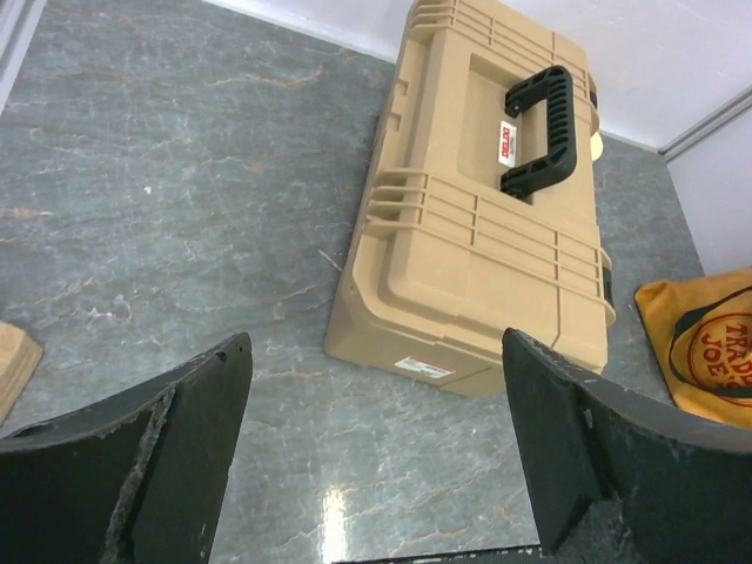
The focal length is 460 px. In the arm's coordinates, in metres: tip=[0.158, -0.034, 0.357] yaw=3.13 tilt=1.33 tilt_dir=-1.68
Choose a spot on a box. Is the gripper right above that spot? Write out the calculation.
Box: at (463, 255)
Going straight down, the gripper lands at: (242, 449)
Offset right in the image ~ 0.126 m
Offset up in the image ~ 0.128 m
Image right, in the arm's axes = (cos(yaw), sin(yaw)) = (cos(3.13), sin(3.13)) = (-1.000, 0.012)
Image up, in the arm's axes = (-sin(yaw), cos(yaw)) = (-0.012, -1.000)
Move = offset right * image right + offset up * image up = 0.126 * (-1.000, 0.012) + 0.128 * (-0.012, -1.000) = (-0.128, -0.126) m
Target = tip + move = (0.158, -0.034) + (-0.128, -0.126) = (0.030, -0.160) m
Distance to move = sqrt((-0.128)**2 + (-0.126)**2) = 0.180 m
Lined up (within 0.02 m)? 0.180 >= 0.02, so no
